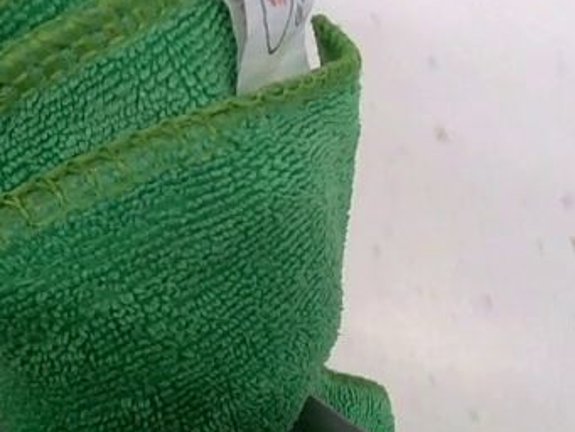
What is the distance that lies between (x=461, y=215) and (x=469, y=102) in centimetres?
7.1

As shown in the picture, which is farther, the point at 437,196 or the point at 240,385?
the point at 437,196

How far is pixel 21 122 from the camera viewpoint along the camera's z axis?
0.07 m

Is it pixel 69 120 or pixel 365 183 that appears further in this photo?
pixel 365 183

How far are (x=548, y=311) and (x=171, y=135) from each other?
0.39 meters

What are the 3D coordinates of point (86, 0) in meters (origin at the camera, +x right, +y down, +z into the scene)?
(-0.024, -0.026, 0.077)

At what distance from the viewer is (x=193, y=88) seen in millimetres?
81

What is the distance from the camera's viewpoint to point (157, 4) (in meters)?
0.08

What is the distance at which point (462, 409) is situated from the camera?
0.40 metres

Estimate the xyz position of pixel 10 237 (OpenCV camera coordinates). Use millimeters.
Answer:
(-31, 2, 71)

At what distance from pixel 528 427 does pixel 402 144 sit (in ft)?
0.61

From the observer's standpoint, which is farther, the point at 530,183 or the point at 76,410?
the point at 530,183

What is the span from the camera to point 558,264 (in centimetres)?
42.1

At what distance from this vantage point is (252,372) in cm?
8.7

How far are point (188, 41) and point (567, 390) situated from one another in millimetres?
396

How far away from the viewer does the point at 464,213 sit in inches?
16.26

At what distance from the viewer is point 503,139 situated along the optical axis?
0.43m

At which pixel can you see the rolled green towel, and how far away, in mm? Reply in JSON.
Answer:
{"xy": [86, 220], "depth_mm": 74}
